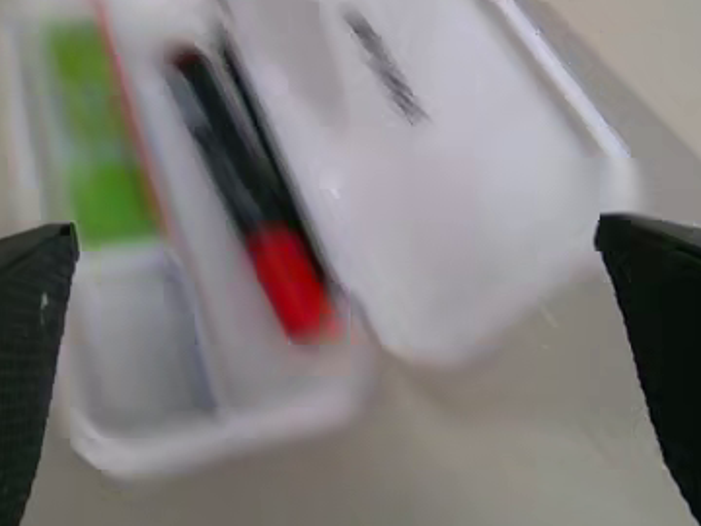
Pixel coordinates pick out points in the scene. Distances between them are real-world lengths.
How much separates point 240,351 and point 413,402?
0.178ft

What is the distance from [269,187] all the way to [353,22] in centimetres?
6.6

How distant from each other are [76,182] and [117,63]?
0.060m

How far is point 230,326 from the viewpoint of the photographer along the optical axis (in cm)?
24.0

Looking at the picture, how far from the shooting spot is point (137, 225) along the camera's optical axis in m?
0.254

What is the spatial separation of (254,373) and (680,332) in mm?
162

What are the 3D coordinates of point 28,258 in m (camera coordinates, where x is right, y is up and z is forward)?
(-0.036, 0.000, 0.082)

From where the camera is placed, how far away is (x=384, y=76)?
0.840ft

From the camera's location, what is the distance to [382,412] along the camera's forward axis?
0.235 metres

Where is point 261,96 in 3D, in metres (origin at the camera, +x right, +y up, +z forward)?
(-0.033, 0.063, 0.284)

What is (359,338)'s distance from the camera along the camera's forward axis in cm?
24.6

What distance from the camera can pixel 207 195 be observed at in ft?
0.874

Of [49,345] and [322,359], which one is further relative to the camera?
[322,359]

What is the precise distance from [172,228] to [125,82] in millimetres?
71

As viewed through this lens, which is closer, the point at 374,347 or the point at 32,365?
the point at 32,365

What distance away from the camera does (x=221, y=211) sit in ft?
0.865

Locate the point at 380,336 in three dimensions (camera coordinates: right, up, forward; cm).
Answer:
(0.9, -2.2, 24.7)

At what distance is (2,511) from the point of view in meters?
0.074

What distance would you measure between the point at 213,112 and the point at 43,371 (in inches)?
8.03

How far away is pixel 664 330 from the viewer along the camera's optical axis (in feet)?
0.294
